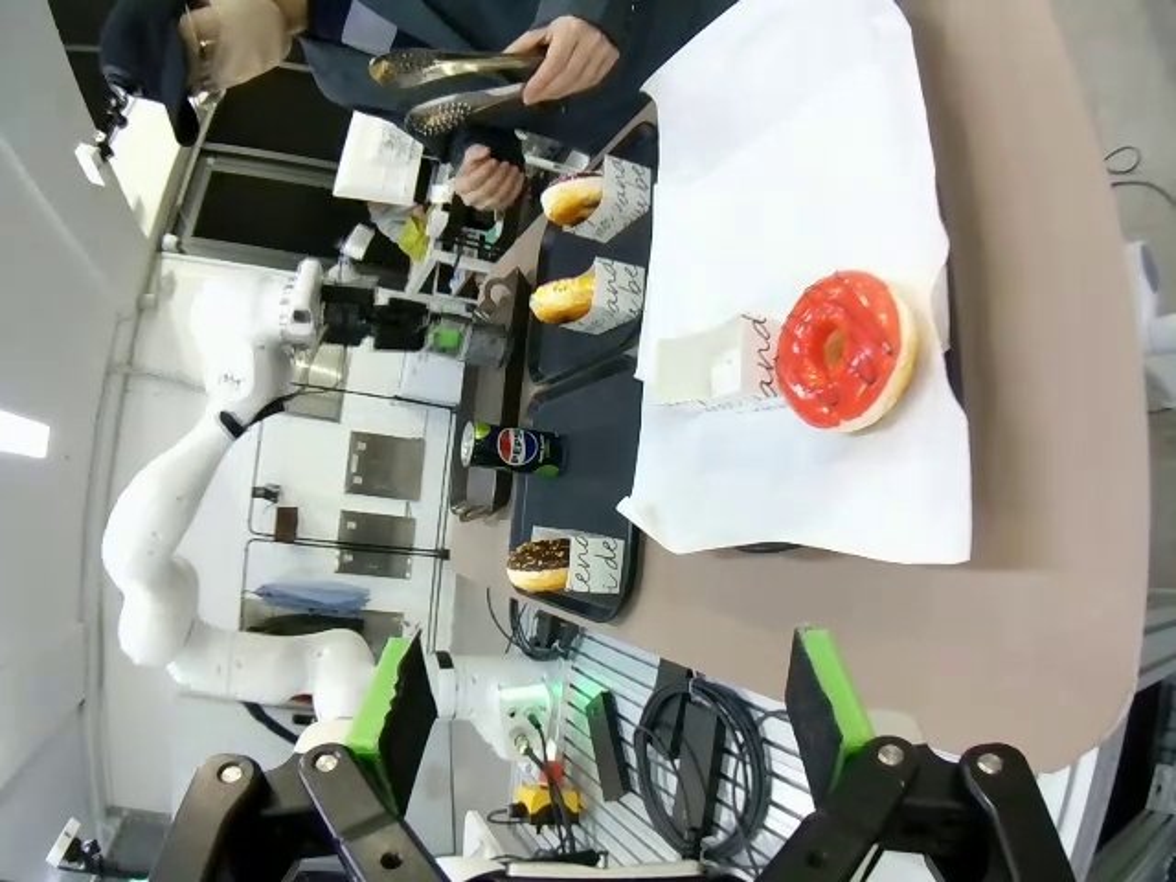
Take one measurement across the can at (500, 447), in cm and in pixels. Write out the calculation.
Actual size ≈ 12.2 cm
Endpoints: (461, 442), (563, 455)
Apparent size = sqrt((563 - 461)^2 + (455 - 442)^2) = 103 px
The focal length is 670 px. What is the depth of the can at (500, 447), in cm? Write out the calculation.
Distance from the camera = focal length * actual size / apparent size = 670 * 12.2 / 103 = 79.4 cm
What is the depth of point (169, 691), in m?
3.019
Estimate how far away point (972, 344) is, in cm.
30.6
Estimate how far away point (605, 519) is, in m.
0.664
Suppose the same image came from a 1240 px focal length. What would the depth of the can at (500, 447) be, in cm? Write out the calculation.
Distance from the camera = focal length * actual size / apparent size = 1240 * 12.2 / 103 = 146.9 cm
